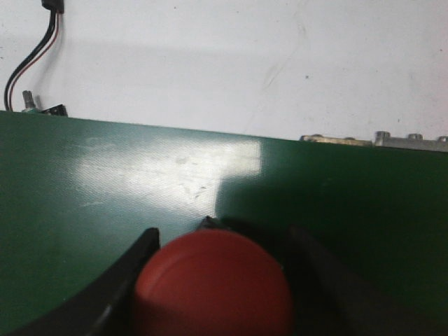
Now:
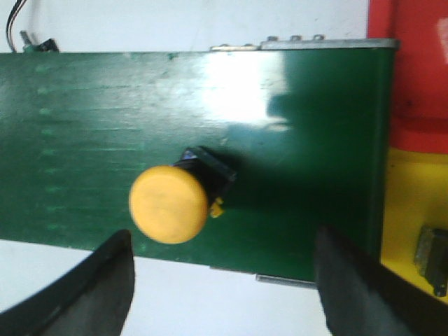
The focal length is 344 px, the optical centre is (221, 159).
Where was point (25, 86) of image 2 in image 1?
[26, 158]
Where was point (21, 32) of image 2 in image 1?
[24, 92]
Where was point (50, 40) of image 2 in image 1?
[60, 106]
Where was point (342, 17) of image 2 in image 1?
[430, 121]
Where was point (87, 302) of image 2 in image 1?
on the gripper
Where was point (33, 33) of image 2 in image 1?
[39, 96]
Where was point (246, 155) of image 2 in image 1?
hidden
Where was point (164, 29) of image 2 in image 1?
[211, 110]
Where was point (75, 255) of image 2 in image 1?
out of view
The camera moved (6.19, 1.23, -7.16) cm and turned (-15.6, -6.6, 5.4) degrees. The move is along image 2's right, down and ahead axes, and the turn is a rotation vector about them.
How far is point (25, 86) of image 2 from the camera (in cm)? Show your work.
Match in image 1: (26, 158)
Lens distortion: small
Corrected for the turn = (26, 158) rotated by (15.6, 6.6, -5.4) degrees = (67, 81)
Parallax in x = 67 - 25 = 42 px
Pixels from centre = 67 - 221 = -154 px
Depth = (focal length * move right - pixels from centre * move ahead) / parallax = (344 * 6.19 - (-154) * (-7.16)) / 42 = (2129.36 - 1102.64) / 42 = 1026.72 / 42 = 24.4 cm
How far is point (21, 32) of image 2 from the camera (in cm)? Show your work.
Match in image 1: (24, 92)
Lens distortion: small
Corrected for the turn = (24, 92) rotated by (15.6, 6.6, -5.4) degrees = (50, 13)
Parallax in x = 50 - 21 = 29 px
Pixels from centre = 50 - 221 = -171 px
Depth = (focal length * move right - pixels from centre * move ahead) / parallax = (344 * 6.19 - (-171) * (-7.16)) / 29 = (2129.36 - 1224.36) / 29 = 905 / 29 = 31.2 cm
